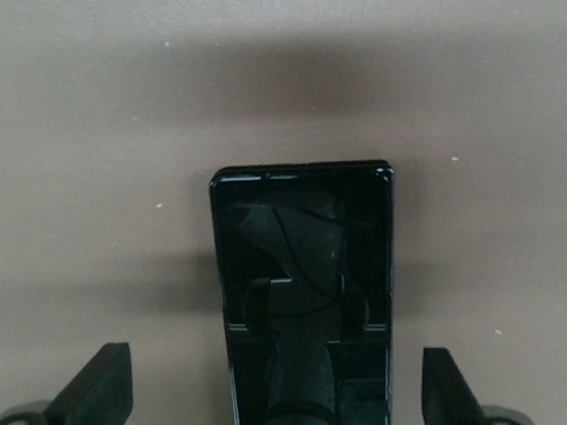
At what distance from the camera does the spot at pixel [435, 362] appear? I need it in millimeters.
134 millimeters
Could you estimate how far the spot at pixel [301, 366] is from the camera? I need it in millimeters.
216 millimeters
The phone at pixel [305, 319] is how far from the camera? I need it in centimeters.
20.9 centimeters
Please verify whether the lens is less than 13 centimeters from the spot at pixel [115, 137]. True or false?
False
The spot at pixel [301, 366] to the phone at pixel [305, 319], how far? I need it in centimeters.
2.3 centimeters
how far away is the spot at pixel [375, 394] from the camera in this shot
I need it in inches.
8.6 inches
